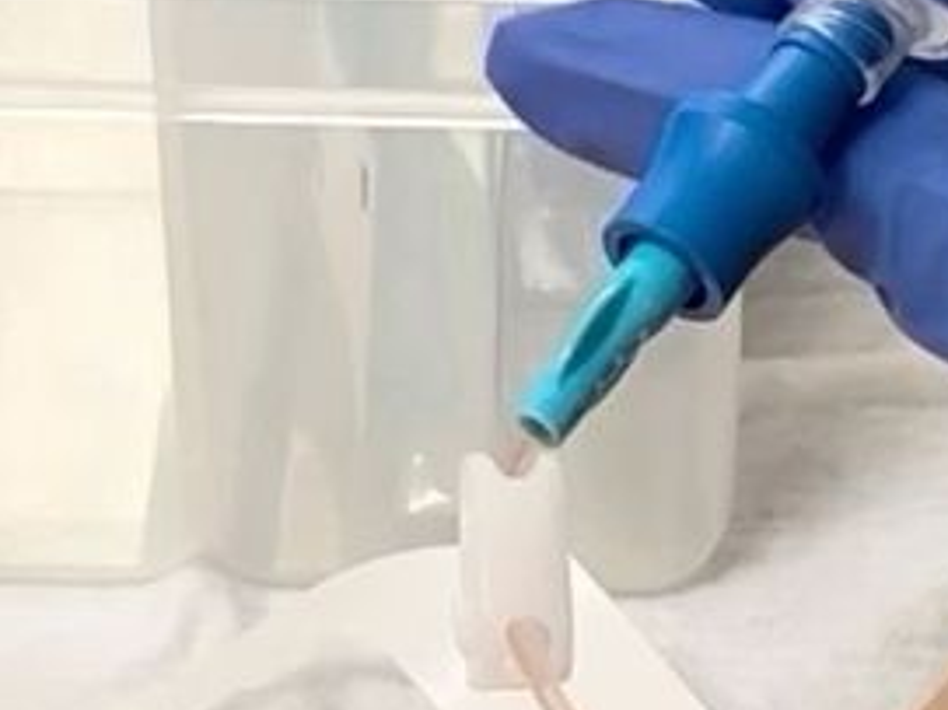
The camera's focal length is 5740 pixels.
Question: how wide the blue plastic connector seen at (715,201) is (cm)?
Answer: About 1.2 cm

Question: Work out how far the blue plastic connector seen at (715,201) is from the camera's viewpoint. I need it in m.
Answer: About 0.433 m

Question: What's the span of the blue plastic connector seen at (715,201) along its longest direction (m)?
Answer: About 0.042 m

